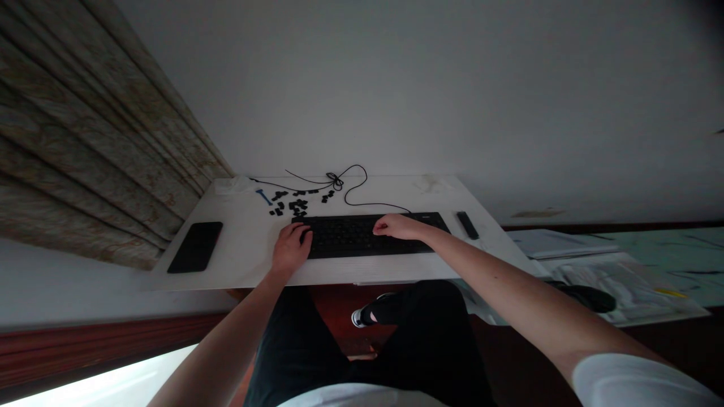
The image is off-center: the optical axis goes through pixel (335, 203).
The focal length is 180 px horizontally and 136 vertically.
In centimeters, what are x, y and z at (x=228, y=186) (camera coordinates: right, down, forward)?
(-34.2, -7.1, 56.7)

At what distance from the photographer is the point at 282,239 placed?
396 mm

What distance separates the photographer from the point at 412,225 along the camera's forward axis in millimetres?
357

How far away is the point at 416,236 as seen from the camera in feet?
1.107

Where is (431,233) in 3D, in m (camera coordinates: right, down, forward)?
(0.181, 0.077, 0.329)

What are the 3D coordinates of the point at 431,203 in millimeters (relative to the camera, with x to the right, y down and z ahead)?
(304, 2, 551)

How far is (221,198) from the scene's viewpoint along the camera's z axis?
53.4 centimetres

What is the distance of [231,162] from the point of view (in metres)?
0.589

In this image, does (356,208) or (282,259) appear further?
(356,208)

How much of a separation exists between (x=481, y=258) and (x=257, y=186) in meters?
0.602

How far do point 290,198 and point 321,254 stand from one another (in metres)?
0.251

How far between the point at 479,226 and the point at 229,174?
786 millimetres

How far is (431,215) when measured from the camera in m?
0.498

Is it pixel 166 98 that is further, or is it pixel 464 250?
pixel 166 98

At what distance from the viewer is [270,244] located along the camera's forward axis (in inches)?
17.69

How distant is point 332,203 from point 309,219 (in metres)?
0.106

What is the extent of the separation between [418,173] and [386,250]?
40.5cm

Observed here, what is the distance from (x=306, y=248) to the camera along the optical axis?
1.301ft

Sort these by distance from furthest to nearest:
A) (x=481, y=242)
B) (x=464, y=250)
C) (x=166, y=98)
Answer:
(x=481, y=242)
(x=166, y=98)
(x=464, y=250)

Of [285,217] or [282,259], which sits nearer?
[282,259]

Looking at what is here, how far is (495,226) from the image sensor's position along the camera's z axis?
493 millimetres

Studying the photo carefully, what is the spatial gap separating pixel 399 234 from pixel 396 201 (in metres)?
0.223

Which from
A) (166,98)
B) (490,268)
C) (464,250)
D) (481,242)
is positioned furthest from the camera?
(481,242)
